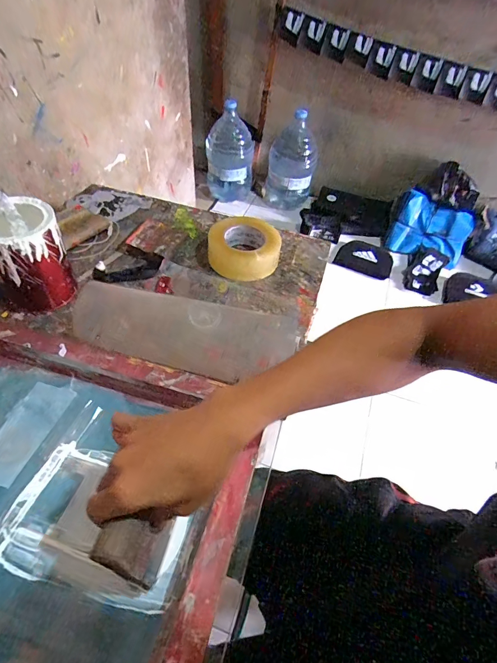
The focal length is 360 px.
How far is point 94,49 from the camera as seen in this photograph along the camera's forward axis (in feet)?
2.328

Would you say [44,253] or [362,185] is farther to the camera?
[362,185]

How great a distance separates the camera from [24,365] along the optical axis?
0.500 metres

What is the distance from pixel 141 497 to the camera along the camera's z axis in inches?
10.05

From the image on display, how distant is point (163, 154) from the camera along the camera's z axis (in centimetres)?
106.9

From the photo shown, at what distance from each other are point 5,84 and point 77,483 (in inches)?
24.40

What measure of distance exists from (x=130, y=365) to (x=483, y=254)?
178.1 cm

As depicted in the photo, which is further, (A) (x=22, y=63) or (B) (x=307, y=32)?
(B) (x=307, y=32)

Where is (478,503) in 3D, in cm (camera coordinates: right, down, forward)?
(72.9, 54.8, 114.0)

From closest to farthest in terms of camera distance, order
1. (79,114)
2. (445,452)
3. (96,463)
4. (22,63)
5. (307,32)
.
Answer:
(96,463) < (22,63) < (79,114) < (445,452) < (307,32)

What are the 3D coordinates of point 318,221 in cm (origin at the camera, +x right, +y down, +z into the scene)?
(34.5, -54.5, 177.6)

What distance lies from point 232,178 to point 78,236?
4.356ft

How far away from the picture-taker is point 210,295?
627 mm

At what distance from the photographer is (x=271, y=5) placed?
49.19 inches

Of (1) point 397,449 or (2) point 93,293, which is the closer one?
(2) point 93,293

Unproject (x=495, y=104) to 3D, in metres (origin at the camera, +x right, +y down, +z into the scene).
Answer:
(0.925, -0.854, 1.348)

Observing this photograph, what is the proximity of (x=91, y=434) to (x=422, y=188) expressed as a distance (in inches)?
68.03

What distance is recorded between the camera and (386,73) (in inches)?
54.78

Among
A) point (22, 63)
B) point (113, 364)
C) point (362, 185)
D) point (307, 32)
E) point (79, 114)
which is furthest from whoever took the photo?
point (362, 185)

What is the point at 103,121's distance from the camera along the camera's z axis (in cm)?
79.9

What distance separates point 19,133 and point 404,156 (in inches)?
63.23

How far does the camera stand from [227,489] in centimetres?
37.2

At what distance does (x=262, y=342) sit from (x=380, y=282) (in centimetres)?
123.0
